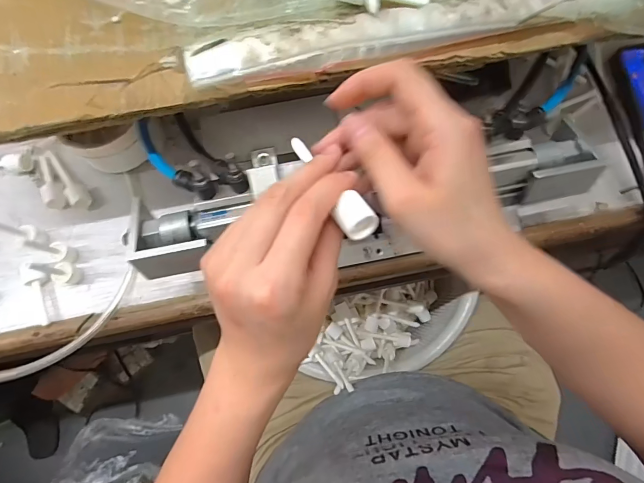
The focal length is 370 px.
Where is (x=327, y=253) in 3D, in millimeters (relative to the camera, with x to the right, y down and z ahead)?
(3, 6, 206)

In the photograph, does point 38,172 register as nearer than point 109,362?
Yes

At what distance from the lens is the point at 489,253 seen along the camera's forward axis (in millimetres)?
200

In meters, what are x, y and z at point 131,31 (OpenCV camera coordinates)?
(-0.137, -0.152, 0.266)

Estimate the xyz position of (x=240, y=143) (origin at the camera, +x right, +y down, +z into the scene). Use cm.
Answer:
(-7.5, -9.0, 34.1)

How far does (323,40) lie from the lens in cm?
24.2

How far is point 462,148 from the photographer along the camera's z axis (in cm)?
18.3

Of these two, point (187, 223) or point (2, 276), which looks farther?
point (2, 276)

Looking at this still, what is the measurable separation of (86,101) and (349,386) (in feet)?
1.279

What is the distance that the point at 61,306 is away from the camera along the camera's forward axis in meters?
0.374

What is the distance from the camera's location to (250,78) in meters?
0.246

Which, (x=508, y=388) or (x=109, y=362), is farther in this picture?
(x=109, y=362)

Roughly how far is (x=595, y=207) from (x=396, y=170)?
30.7cm

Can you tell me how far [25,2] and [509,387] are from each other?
60.1 cm

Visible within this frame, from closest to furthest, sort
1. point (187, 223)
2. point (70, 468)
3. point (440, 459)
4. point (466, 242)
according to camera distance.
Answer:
point (466, 242) → point (440, 459) → point (187, 223) → point (70, 468)

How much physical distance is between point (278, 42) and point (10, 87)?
0.636 feet

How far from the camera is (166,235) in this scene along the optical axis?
30.2 cm

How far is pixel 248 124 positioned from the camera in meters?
0.357

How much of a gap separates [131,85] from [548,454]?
0.360 meters

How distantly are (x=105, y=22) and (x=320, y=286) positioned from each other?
248mm

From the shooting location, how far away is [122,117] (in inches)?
10.14

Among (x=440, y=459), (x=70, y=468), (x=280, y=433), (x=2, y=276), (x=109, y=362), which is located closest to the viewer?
(x=440, y=459)

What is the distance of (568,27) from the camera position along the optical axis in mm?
254
